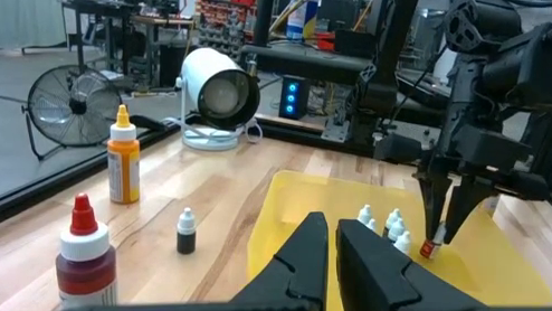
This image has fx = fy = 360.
- How deep is the white cap @ (186, 219) relative to the fingertips, in the gripper's pointing direction?
(1) 0.061 metres
(2) 0.124 metres
(3) 0.030 metres
(4) 0.252 metres
- (4)
- Need to know: does aligning with the white cap @ (186, 219) require a leftward move of the jaws?
(1) Yes
(2) No
- (1)
